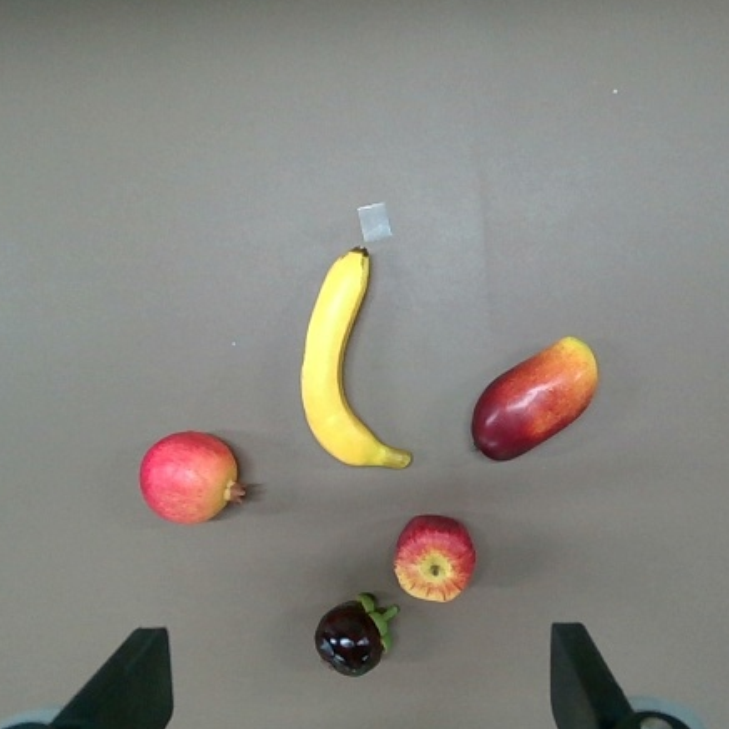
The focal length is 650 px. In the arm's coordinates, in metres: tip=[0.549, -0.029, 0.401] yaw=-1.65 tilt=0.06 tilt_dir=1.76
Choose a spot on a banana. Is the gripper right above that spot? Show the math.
Banana: pixel (342, 434)
Spot straight below the gripper: (419, 419)
Gap right in the image ≈ -0.063 m
Gap up in the image ≈ -0.008 m
Image right, in the arm's axes = (cos(yaw), sin(yaw)) = (cos(-1.65), sin(-1.65)) = (-0.079, -0.997)
Image up, in the arm's axes = (-sin(yaw), cos(yaw)) = (0.997, -0.079)
Move = gap right × image right + gap up × image up = -0.063 × (-0.079, -0.997) + (-0.008) × (0.997, -0.079) = (-0.003, 0.063) m
Goal = tip + move = (0.549, -0.029) + (-0.003, 0.063) = (0.546, 0.034) m
Length of the move = √((-0.003)² + 0.063²) = 0.063 m
Lined up (within 0.02 m)? 0.063 ≥ 0.02, so no
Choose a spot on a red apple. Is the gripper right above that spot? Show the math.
Red apple: pixel (436, 546)
Spot straight below the gripper: (419, 419)
Gap right in the image ≈ 0.014 m
Gap up in the image ≈ -0.096 m
Image right, in the arm's axes = (cos(yaw), sin(yaw)) = (cos(-1.65), sin(-1.65)) = (-0.079, -0.997)
Image up, in the arm's axes = (-sin(yaw), cos(yaw)) = (0.997, -0.079)
Move = gap right × image right + gap up × image up = 0.014 × (-0.079, -0.997) + (-0.096) × (0.997, -0.079) = (-0.097, -0.006) m
Goal = tip + move = (0.549, -0.029) + (-0.097, -0.006) = (0.452, -0.035) m
Length of the move = √((-0.097)² + (-0.006)²) = 0.097 m
Lined up (within 0.02 m)? 0.097 ≥ 0.02, so no
